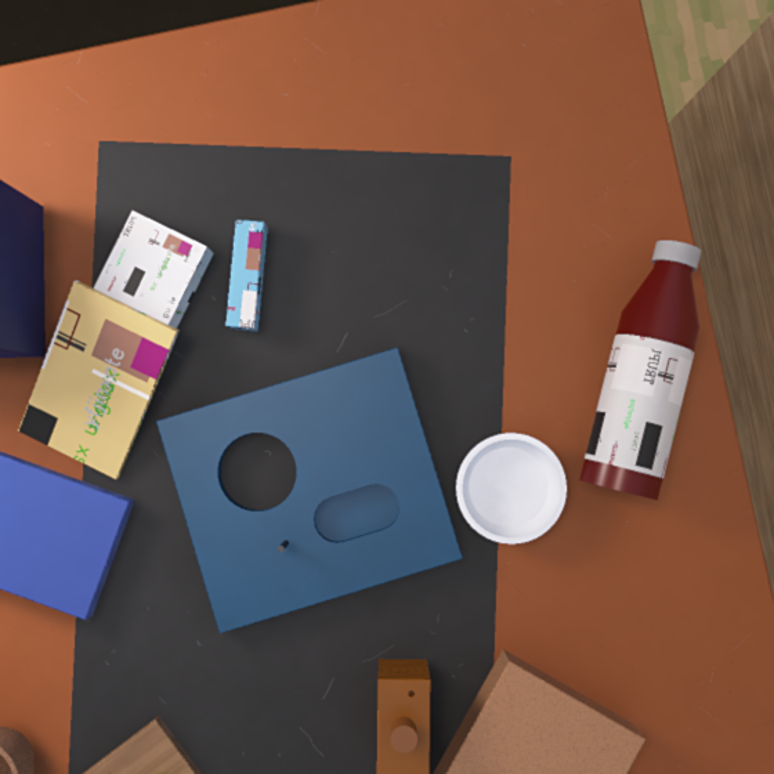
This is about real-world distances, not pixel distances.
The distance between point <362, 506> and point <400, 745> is 159 millimeters.
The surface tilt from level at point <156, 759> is 0°.
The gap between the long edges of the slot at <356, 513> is 32 millimeters.
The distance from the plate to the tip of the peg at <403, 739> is 19 millimeters.
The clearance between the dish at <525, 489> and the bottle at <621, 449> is 9 millimeters.
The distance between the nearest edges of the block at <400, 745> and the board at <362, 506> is 51 millimeters.
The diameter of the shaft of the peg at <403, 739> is 17 millimeters.
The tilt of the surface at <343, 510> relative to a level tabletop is 0°.
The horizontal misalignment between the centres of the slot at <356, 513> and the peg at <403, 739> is 137 millimeters.
